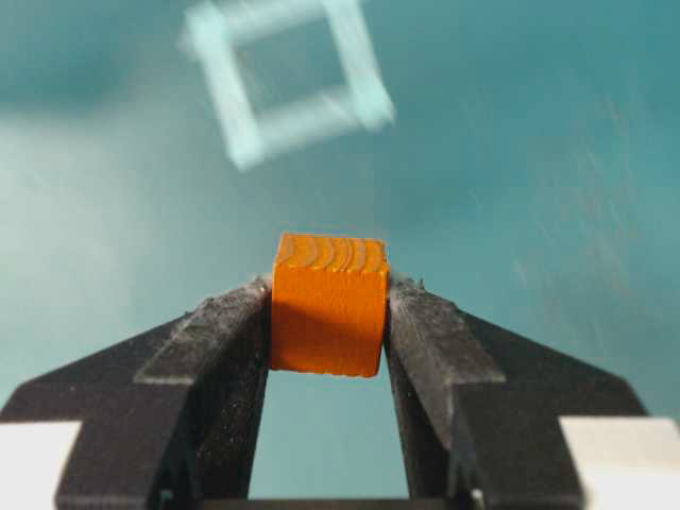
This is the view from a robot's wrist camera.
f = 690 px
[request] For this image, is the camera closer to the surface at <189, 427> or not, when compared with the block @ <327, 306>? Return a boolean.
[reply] True
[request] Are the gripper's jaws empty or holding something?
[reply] Holding something
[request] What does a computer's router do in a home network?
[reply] It passes data between the home's devices and the internet.
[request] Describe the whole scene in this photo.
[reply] Two dark gripper fingers hold an orange block with visible wood grain on its top edge. Below is a blurry teal surface with a pale square outline on it. White patches show on the gripper at the lower left and lower right.
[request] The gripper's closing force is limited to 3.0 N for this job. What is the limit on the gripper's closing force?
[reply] 3.0 N
